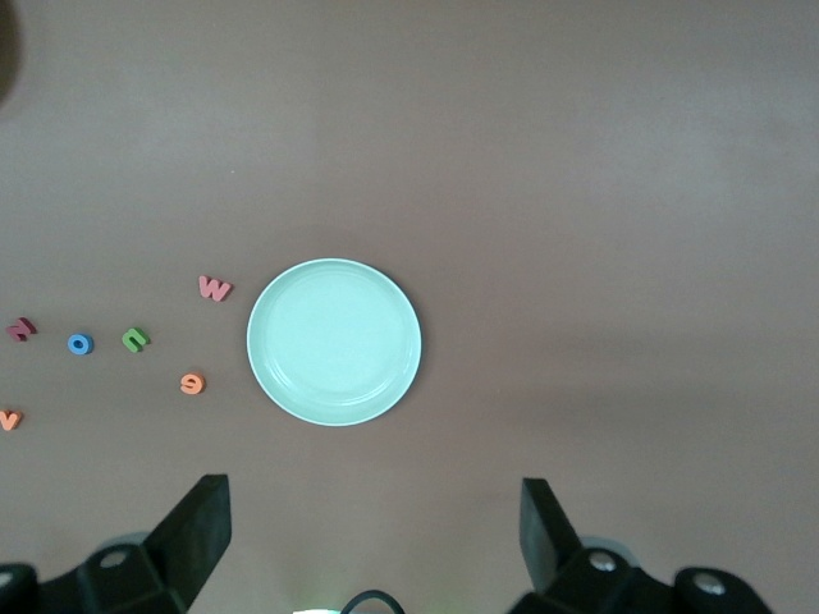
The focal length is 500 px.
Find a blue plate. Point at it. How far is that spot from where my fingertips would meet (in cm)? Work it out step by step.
Where the fingertips would meet: pixel (380, 489), depth ≈ 16.4 cm
Blue plate: pixel (334, 331), depth ≈ 58.4 cm
Forward = object depth − fingertip depth = 58.4 − 16.4 = 42.0 cm
Right of the fingertips ≈ -8.1 cm
Down from the fingertips ≈ -3.3 cm
Straight-line distance = √(forward² + right² + down²) = √(42.0² + (-8.1)² + (-3.3)²) = 42.9 cm
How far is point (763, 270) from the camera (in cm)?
57.1
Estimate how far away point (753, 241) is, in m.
0.56
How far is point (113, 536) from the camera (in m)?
0.65
